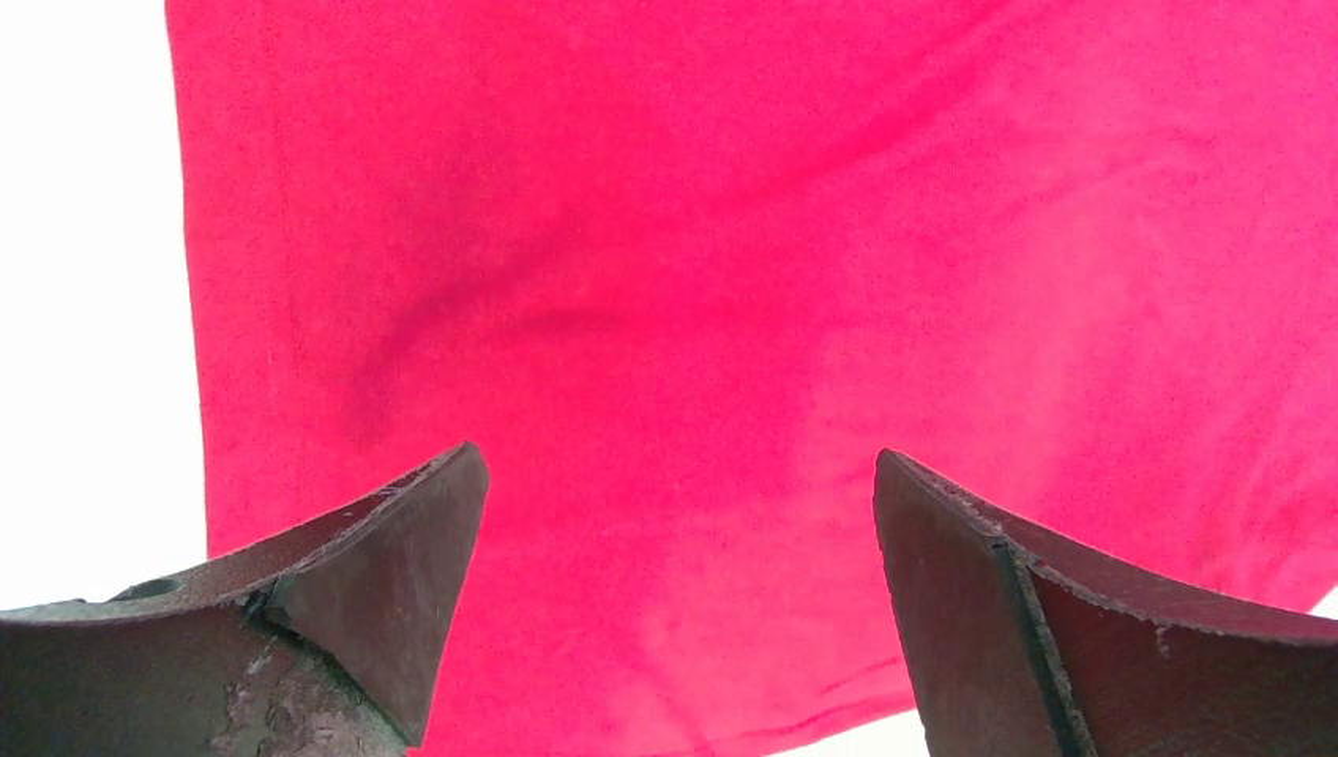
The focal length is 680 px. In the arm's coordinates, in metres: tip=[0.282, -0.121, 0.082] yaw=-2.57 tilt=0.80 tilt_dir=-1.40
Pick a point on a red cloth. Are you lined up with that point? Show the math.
Red cloth: at (695, 248)
Spot straight below the gripper: (592, 404)
Offset right in the image ≈ 0.034 m
Offset up in the image ≈ 0.049 m
Image right, in the arm's axes = (cos(yaw), sin(yaw)) = (cos(-2.57), sin(-2.57)) = (-0.841, -0.541)
Image up, in the arm's axes = (-sin(yaw), cos(yaw)) = (0.541, -0.841)
Move = offset right × image right + offset up × image up = 0.034 × (-0.841, -0.541) + 0.049 × (0.541, -0.841) = (-0.002, -0.060) m
Target = tip + move = (0.282, -0.121) + (-0.002, -0.060) = (0.280, -0.181) m
Length of the move = √((-0.002)² + (-0.060)²) = 0.060 m
Lined up (within 0.02 m)? 0.060 ≥ 0.02, so no
